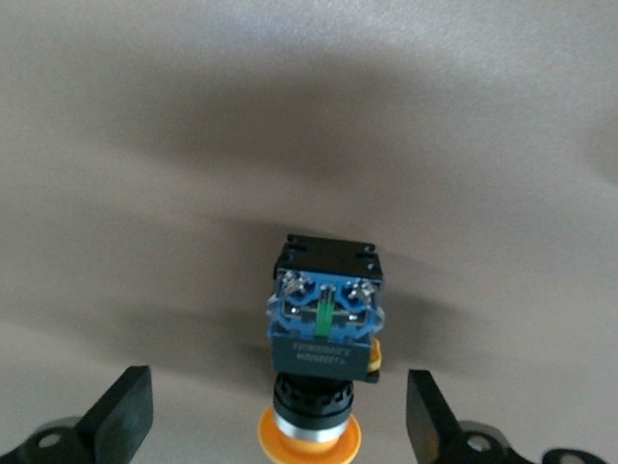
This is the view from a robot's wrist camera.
Operator: Where in the image do you see the can, and how far from the camera (in cm)?
Robot: Not in the image
